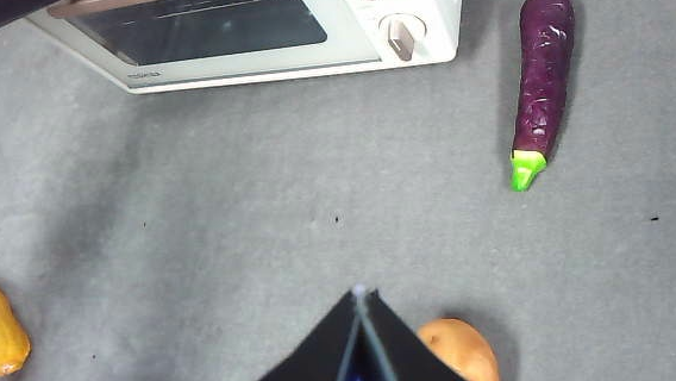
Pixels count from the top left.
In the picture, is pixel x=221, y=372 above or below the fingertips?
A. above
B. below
B
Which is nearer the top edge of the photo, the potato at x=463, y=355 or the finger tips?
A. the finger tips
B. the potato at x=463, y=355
A
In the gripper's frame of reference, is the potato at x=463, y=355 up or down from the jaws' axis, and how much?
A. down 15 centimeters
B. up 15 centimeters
A
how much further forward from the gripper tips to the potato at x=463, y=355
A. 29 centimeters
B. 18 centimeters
B
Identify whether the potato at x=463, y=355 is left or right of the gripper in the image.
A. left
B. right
B
